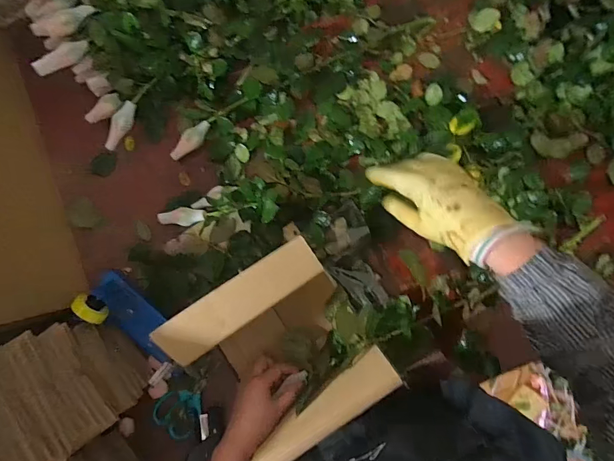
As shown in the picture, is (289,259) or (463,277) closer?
(289,259)

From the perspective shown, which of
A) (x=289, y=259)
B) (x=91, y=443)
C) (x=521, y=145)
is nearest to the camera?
(x=289, y=259)

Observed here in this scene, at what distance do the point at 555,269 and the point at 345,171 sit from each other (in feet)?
1.192

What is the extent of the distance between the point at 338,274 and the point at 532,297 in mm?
306

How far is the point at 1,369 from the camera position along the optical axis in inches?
15.71

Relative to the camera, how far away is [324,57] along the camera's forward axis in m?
0.665

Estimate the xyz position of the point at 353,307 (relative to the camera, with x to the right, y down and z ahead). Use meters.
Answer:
(0.073, 0.124, 0.614)

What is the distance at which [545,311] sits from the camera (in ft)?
1.240

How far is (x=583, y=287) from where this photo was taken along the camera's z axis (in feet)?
1.199

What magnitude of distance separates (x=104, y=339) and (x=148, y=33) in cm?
49.9

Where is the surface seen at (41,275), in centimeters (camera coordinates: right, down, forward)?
(-62.4, 10.6, 84.8)

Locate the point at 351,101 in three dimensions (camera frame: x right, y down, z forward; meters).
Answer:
(0.076, -0.224, 0.670)

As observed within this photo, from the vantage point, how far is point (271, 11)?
66.4 centimetres

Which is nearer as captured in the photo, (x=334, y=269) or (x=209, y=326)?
(x=209, y=326)

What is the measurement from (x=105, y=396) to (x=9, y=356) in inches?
5.37

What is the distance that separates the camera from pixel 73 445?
1.404 feet

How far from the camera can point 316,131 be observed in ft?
2.205

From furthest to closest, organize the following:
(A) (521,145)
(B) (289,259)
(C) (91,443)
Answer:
(A) (521,145) → (C) (91,443) → (B) (289,259)

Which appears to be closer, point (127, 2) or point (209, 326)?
point (209, 326)

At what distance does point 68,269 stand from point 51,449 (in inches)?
24.46

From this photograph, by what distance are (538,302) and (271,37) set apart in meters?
0.574

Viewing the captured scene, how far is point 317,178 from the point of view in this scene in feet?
2.159

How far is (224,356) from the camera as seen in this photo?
2.012 feet
